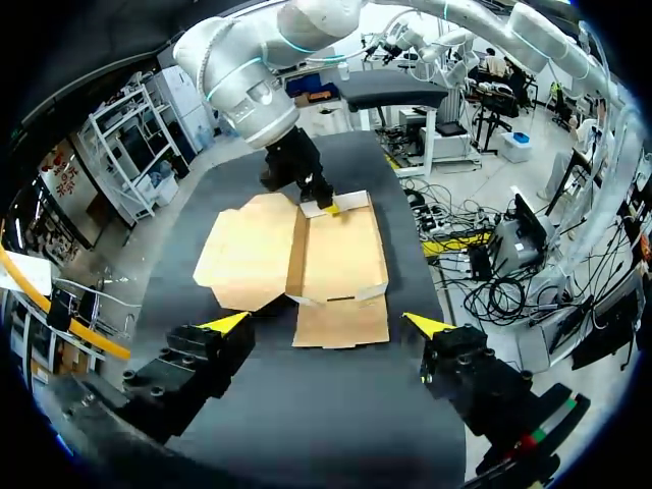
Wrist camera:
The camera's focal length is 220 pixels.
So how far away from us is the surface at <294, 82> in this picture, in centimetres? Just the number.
336.0
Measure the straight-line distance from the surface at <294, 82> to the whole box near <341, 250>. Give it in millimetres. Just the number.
4345
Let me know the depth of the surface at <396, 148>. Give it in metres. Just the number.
1.845
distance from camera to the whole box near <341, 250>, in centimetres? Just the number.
38.5
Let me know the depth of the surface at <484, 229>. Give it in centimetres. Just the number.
110.8
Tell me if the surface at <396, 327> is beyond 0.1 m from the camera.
yes
